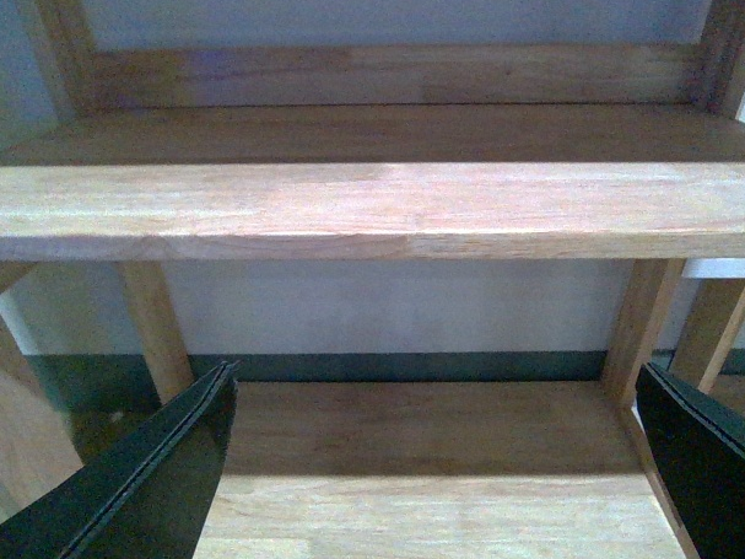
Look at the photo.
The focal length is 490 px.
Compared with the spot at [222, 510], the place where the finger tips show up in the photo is higher.
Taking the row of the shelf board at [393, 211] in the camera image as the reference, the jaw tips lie below it.
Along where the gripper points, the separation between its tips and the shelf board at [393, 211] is 19 cm.
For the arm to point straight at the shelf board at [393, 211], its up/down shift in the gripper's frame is 4 cm down.
